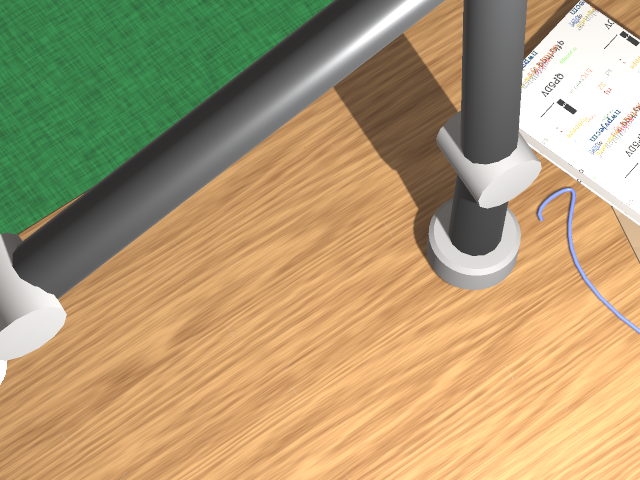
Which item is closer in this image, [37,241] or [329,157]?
[37,241]

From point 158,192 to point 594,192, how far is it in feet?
1.980

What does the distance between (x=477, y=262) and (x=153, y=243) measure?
273 mm

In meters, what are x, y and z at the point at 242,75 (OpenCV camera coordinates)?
(-0.051, -0.109, 1.733)

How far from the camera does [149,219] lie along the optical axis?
173.5 centimetres

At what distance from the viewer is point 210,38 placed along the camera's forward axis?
325.7 centimetres

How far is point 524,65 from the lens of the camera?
226.1 centimetres

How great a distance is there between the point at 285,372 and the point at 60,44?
119.3 cm

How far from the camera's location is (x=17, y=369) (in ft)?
7.022

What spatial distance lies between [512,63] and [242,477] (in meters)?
0.435

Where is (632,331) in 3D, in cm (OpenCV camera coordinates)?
(25.9, 7.6, 217.1)

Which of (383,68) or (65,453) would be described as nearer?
(65,453)

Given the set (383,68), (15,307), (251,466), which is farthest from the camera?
(383,68)

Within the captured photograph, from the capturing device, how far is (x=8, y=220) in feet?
10.279

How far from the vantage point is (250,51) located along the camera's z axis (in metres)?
3.250

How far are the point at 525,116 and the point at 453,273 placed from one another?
0.167 meters

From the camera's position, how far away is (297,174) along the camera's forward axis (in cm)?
223.0

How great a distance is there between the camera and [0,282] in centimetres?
172.5

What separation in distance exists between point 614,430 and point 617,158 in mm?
243

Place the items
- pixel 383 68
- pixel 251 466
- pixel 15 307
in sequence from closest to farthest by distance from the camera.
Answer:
pixel 15 307, pixel 251 466, pixel 383 68

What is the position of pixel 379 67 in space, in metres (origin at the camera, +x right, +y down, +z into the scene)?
(0.052, -0.150, 2.281)

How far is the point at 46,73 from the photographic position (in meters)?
3.228

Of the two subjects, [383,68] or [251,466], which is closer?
[251,466]
